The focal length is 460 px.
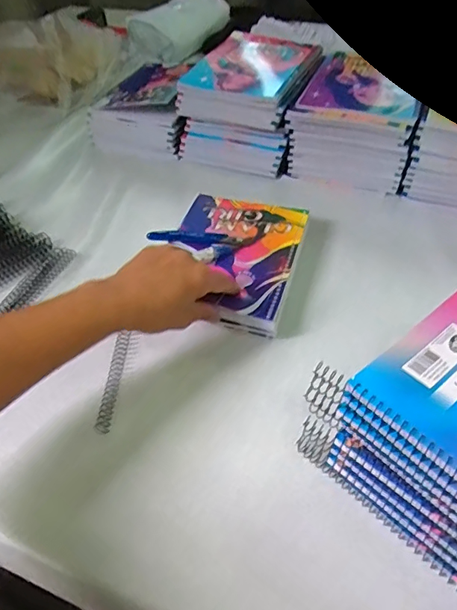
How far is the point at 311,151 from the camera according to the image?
63.5cm

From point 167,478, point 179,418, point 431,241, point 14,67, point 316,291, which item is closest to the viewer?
point 167,478

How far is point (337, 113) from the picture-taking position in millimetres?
574

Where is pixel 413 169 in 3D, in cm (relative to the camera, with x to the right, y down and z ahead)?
(23.7, -17.4, 59.6)

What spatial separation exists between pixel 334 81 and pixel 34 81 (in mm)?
503

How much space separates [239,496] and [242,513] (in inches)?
0.52

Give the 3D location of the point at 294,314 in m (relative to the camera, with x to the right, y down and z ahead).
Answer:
(0.070, 0.010, 0.490)

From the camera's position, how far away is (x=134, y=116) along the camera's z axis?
2.285ft

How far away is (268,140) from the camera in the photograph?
0.646 meters

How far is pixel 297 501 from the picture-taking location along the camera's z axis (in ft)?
1.179

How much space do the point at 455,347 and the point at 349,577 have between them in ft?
0.585

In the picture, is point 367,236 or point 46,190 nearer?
point 367,236

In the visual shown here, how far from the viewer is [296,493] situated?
364 millimetres

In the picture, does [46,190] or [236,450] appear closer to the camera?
[236,450]

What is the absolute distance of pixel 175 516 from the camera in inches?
13.86

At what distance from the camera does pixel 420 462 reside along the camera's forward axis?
0.962ft

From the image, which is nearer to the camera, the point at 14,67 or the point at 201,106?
the point at 201,106

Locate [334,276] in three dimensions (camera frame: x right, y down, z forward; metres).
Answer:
(0.123, -0.033, 0.540)

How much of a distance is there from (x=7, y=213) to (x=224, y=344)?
356 mm

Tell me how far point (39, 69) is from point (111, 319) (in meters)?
0.638

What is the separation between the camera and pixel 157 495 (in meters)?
0.364

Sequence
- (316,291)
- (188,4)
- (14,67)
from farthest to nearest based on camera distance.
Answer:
(188,4) > (14,67) > (316,291)

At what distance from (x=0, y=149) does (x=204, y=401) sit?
0.596 metres
